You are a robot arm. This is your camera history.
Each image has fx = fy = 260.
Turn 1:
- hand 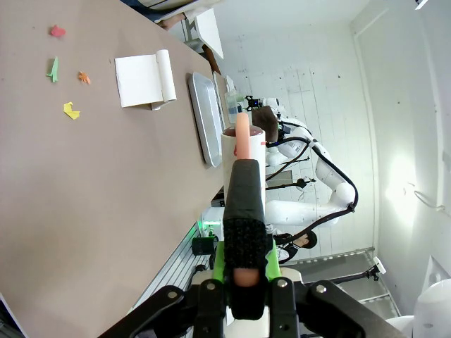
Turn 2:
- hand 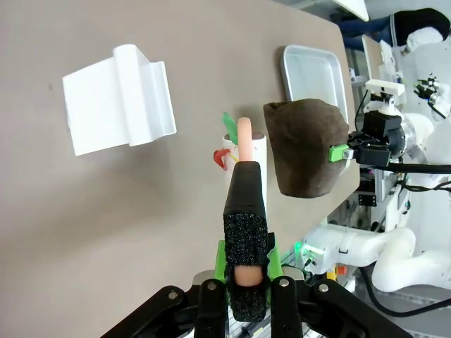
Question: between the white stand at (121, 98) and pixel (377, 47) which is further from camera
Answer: pixel (377, 47)

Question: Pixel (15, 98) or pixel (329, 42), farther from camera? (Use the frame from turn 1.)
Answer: pixel (329, 42)

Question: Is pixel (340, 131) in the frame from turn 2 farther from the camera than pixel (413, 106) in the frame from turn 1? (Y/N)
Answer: N

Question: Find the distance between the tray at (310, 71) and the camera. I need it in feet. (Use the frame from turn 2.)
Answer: 2.0

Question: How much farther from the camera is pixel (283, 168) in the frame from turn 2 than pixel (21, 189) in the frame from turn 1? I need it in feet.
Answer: 0.7

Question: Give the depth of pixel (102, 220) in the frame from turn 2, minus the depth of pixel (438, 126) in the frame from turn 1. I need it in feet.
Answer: -4.5

